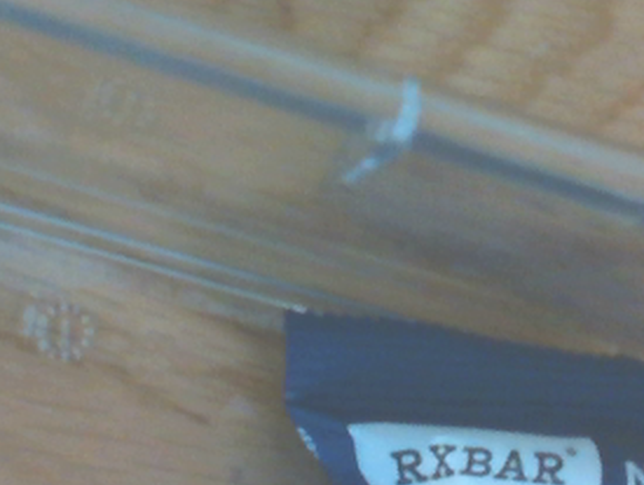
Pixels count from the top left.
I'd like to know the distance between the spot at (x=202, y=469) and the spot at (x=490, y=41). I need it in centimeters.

About 7.0 cm apart.

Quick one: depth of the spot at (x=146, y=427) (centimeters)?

Close to 18.6 cm.

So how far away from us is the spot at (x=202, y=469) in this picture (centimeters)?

Depth: 18.8 cm.

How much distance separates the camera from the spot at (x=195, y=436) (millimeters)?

That's 187 mm.

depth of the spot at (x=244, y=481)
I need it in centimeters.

The camera is 18.9 cm from the spot at (x=244, y=481).

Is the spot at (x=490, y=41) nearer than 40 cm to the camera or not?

yes

